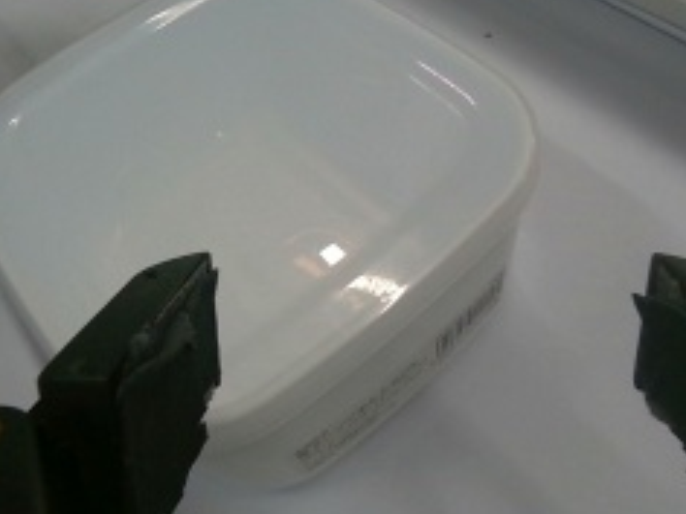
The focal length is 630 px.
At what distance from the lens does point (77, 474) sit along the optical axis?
0.068 meters

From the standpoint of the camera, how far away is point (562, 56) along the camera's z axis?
0.766 feet

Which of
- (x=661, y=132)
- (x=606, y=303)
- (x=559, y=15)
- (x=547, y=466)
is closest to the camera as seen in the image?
(x=547, y=466)

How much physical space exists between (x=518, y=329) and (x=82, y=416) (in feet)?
0.449

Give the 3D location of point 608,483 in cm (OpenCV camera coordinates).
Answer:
(6.6, 5.6, 15.3)

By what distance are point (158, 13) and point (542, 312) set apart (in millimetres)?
134

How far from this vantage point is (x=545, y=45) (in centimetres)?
23.8

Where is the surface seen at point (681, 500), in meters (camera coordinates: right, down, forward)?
(0.082, 0.059, 0.148)

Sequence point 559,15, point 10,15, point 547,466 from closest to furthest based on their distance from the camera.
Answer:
point 547,466 < point 559,15 < point 10,15

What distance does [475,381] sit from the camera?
173 mm

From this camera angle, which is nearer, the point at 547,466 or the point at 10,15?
the point at 547,466

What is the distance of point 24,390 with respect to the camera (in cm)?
19.7

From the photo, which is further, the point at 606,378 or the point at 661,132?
the point at 661,132

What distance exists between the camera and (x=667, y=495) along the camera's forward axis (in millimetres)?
149

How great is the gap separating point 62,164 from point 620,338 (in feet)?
0.504

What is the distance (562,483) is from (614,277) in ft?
0.206

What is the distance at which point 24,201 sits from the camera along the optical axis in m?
0.154

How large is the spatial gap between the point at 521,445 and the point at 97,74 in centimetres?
14.6

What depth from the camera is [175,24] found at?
0.550 ft

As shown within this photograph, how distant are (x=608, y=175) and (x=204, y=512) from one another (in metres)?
0.158

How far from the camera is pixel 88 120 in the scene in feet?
0.530

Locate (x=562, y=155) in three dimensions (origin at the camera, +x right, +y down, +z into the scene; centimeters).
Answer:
(7.4, -3.4, 20.9)

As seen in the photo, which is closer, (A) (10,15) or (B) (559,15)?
(B) (559,15)
